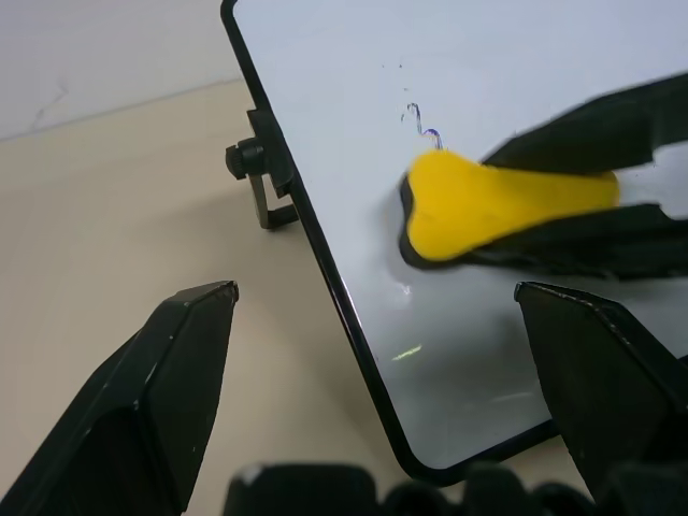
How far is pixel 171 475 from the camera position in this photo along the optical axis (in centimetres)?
6.6

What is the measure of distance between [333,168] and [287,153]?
0.056 ft

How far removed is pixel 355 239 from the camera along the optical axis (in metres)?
0.143

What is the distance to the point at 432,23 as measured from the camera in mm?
170

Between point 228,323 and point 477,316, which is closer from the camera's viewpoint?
point 228,323

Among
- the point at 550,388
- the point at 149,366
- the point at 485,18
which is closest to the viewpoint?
the point at 149,366

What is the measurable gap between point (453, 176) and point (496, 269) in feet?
0.110

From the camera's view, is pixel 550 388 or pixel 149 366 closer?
pixel 149 366

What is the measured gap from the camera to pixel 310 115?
0.512 ft

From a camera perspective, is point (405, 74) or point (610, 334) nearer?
point (610, 334)

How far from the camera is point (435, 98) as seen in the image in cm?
16.0

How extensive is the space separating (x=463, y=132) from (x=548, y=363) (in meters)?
0.094

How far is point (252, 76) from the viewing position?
0.160 meters

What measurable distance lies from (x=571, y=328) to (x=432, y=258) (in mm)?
57

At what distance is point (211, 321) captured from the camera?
0.086m

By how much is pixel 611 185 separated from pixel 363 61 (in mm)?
98

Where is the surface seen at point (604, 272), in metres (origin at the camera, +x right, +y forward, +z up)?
(0.073, 0.117, -0.003)

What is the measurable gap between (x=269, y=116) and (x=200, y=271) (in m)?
0.140

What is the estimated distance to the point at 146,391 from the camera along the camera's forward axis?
61mm

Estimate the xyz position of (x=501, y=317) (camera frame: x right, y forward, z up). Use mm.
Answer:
(51, 136, -18)

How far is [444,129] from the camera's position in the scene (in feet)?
0.511

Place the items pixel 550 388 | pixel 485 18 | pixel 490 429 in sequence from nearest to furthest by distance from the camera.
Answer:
pixel 550 388
pixel 490 429
pixel 485 18

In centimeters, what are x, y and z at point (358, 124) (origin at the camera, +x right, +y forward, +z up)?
(0.6, 15.5, 5.0)
